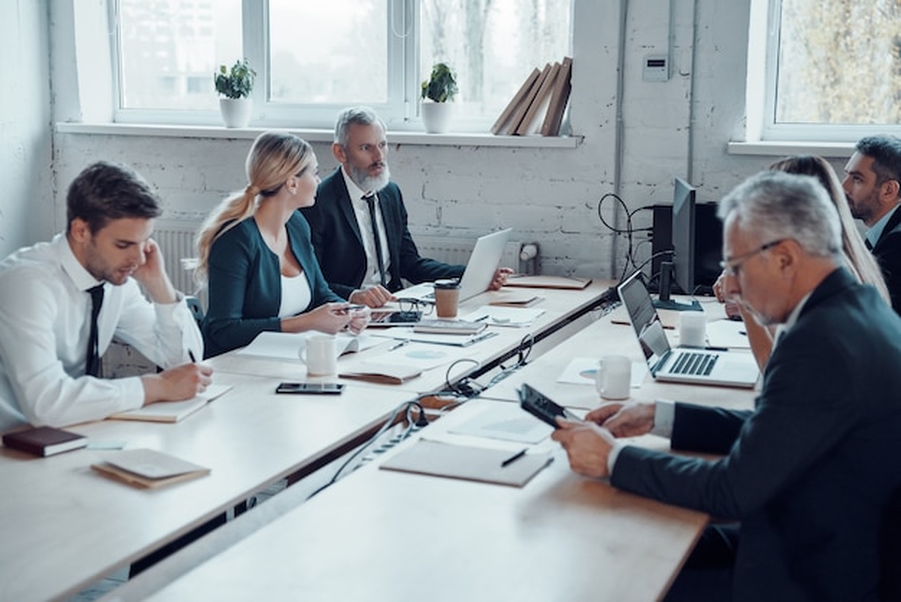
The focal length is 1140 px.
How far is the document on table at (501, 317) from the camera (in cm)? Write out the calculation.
Endpoints: (459, 316), (536, 319)
True span ≈ 25.2 cm
Apparent span = √((536 - 459)² + (319 - 316)²) = 77 px
Depth = focal length × true span / apparent span = 1140 × 25.2 / 77 = 373.1 cm
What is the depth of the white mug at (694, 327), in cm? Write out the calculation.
Endpoints: (692, 311), (692, 347)
True span ≈ 10.4 cm
Apparent span = 347 - 311 = 36 px
Depth = focal length × true span / apparent span = 1140 × 10.4 / 36 = 329.3 cm
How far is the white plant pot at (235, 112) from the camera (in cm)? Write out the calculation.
Endpoints: (219, 108), (251, 108)
True span ≈ 14.7 cm
Apparent span = 251 - 219 = 32 px
Depth = focal length × true span / apparent span = 1140 × 14.7 / 32 = 523.7 cm
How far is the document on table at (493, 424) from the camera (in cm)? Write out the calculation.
Endpoints: (452, 425), (547, 437)
True span ≈ 20.1 cm
Apparent span = √((547 - 452)² + (437 - 425)²) = 96 px
Depth = focal length × true span / apparent span = 1140 × 20.1 / 96 = 238.7 cm
